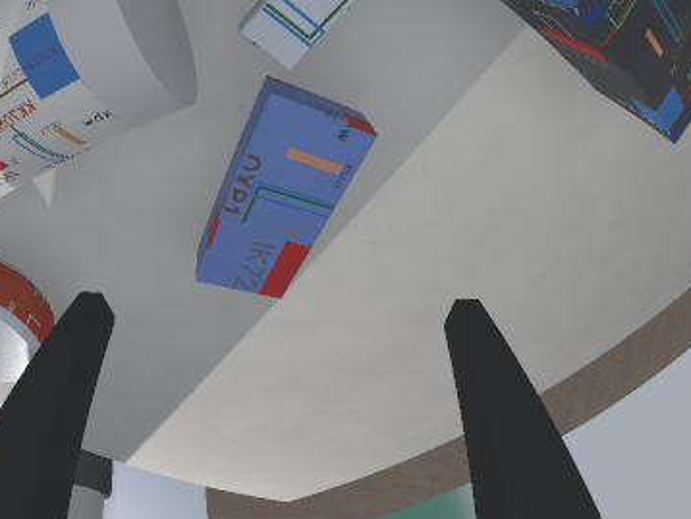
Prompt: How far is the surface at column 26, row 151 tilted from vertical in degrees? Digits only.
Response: 55

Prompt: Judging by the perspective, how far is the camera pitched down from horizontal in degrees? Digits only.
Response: 45

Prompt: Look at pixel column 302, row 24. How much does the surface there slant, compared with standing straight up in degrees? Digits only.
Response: 90

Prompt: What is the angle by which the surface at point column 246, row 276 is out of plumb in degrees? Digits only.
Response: 90

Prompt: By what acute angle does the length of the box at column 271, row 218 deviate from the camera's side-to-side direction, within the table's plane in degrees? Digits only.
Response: 61

